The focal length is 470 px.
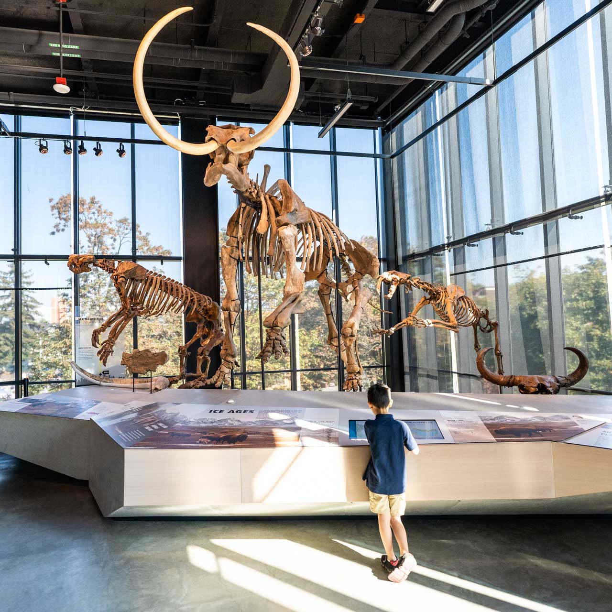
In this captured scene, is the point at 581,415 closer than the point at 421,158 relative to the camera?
Yes

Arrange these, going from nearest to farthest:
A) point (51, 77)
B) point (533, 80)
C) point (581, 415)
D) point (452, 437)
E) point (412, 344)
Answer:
point (452, 437)
point (581, 415)
point (533, 80)
point (51, 77)
point (412, 344)

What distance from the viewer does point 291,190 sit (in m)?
5.25

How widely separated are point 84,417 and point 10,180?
27.3 feet

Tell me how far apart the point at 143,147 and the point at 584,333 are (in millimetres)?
9999

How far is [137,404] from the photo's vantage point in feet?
15.8

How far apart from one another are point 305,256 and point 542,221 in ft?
14.8

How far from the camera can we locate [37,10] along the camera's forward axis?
8.19 metres

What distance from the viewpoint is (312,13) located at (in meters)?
7.05

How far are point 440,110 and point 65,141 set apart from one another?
8558 millimetres

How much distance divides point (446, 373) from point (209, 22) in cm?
851

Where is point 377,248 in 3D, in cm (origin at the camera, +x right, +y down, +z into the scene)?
(191, -154, 1268)

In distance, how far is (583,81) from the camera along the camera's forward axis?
716cm

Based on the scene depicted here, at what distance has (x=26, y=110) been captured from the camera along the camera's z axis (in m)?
10.8

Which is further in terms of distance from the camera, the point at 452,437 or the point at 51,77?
the point at 51,77

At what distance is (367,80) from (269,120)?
9.94 ft

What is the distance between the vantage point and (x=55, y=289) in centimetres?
1062

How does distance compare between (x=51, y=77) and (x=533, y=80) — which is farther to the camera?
(x=51, y=77)

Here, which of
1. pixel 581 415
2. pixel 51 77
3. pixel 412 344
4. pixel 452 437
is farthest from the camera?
pixel 412 344

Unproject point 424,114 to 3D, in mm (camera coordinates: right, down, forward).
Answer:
(2850, -4624, 11422)

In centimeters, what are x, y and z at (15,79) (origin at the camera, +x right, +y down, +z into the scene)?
(-622, -485, 1013)

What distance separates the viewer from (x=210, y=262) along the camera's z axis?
11.1 m

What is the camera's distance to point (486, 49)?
9.37 metres
